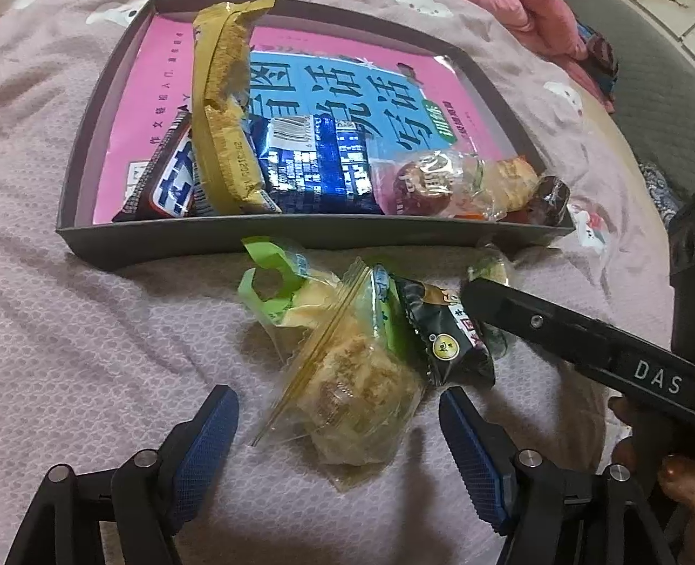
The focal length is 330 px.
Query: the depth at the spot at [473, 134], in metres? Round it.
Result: 0.25 metres
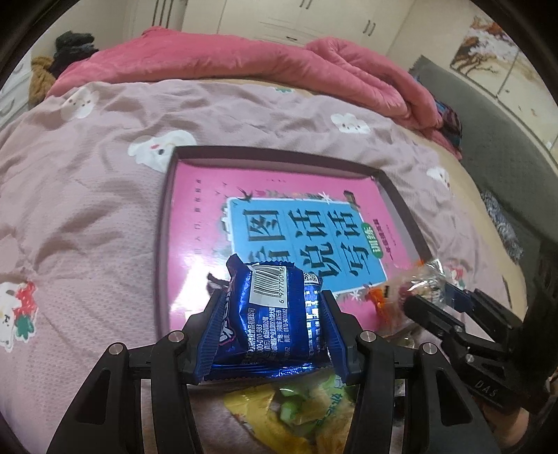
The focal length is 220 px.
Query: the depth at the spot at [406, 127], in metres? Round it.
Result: 0.78 metres
